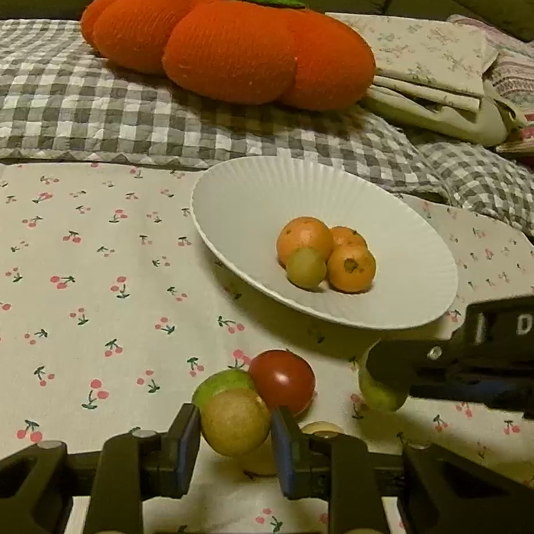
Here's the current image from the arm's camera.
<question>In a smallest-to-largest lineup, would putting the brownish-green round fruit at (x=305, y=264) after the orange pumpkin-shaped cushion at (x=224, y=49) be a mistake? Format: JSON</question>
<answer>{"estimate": "yes"}</answer>
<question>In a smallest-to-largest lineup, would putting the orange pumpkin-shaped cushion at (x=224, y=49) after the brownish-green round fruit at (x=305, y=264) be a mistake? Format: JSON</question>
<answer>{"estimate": "no"}</answer>
